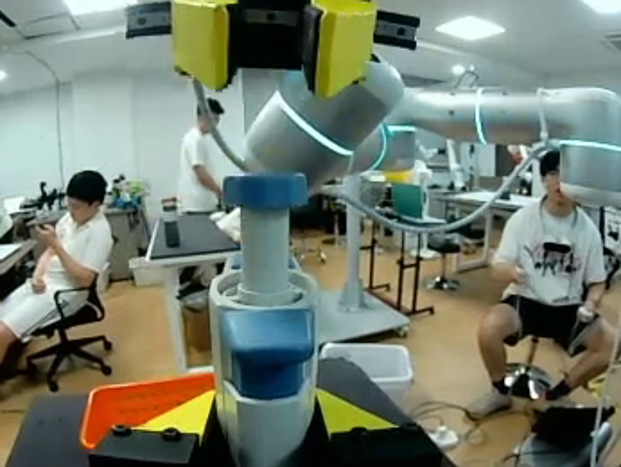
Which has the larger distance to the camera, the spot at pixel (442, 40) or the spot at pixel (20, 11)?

The spot at pixel (442, 40)

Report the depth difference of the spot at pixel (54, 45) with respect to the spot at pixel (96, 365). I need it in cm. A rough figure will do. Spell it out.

Seventy-seven centimetres

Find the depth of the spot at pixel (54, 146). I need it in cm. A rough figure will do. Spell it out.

Four hundred twenty-two centimetres

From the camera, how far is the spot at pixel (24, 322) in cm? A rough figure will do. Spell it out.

One hundred fifty-three centimetres

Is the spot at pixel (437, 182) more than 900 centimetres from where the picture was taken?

No

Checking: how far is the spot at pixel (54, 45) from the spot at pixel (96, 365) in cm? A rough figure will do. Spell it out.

Three hundred three centimetres

